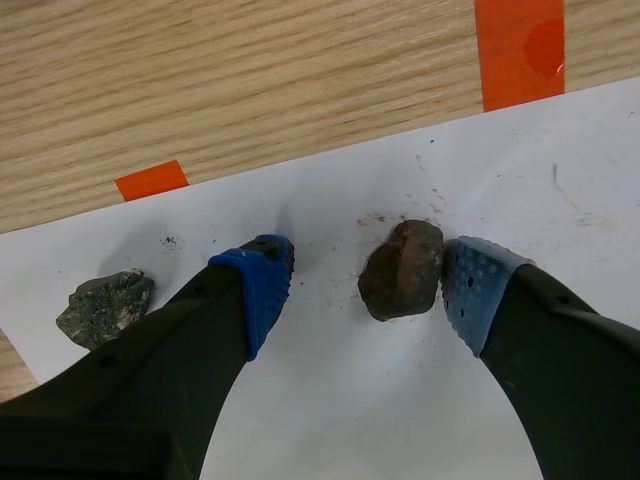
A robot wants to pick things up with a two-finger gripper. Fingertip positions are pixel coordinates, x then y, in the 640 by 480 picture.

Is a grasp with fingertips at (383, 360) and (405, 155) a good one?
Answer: Yes

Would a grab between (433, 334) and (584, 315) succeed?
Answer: No

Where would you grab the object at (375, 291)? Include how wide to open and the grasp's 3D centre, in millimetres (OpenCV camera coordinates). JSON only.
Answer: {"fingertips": [[324, 269], [466, 270]], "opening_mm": 42, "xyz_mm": [21, 7, 115]}

